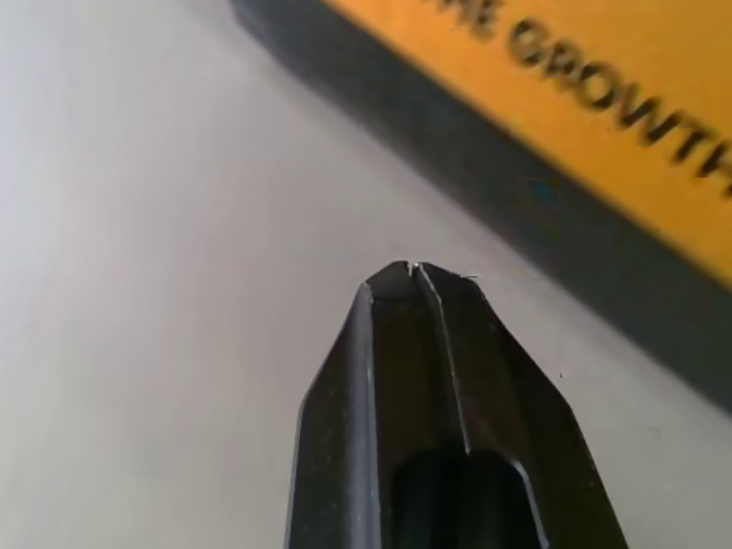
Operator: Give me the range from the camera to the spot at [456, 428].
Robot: 64 millimetres
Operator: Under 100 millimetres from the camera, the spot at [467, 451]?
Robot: Yes
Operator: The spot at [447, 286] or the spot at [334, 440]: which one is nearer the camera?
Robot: The spot at [334, 440]
